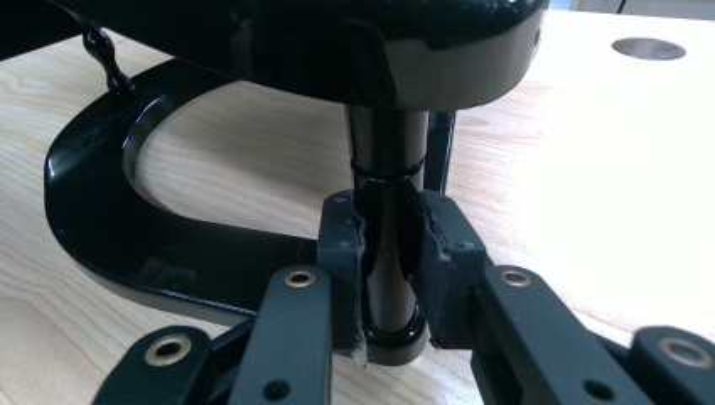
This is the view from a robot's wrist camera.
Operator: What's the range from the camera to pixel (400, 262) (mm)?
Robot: about 91 millimetres
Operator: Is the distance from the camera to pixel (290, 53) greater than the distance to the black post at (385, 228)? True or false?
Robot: false
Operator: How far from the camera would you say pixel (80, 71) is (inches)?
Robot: about 13.3 inches
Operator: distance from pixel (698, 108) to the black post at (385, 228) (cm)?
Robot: about 25.8 centimetres
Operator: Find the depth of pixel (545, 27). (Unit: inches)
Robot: about 13.5 inches
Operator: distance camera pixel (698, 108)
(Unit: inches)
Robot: about 8.9 inches
